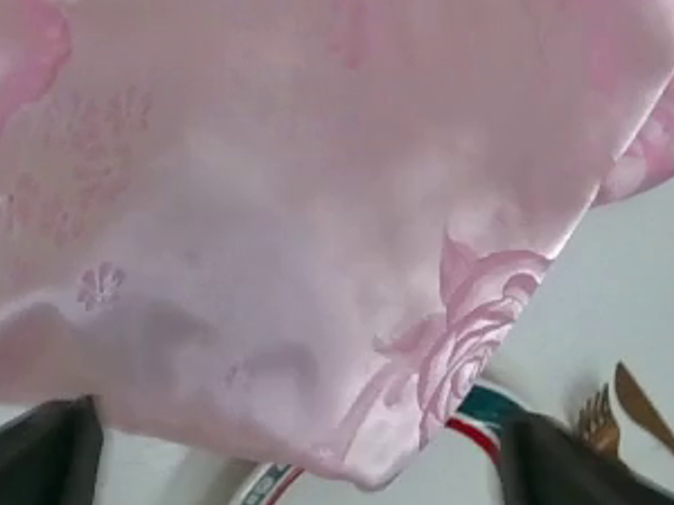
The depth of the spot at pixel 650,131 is 404 mm.
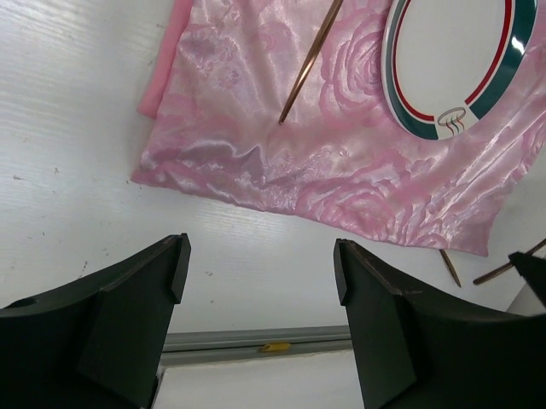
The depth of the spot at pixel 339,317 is 492 mm.
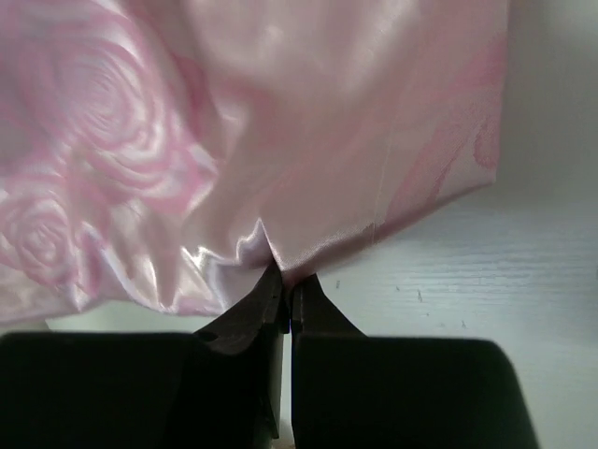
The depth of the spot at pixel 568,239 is 126 mm.
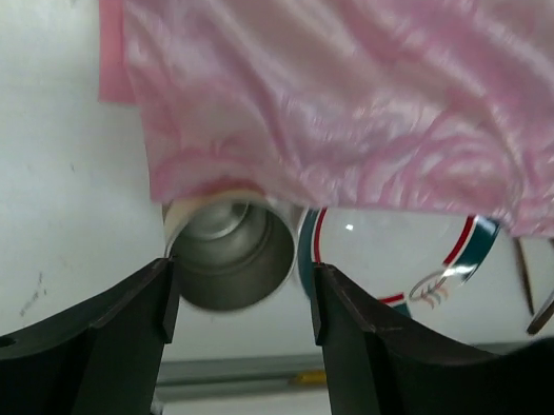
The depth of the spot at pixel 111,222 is 286 mm.
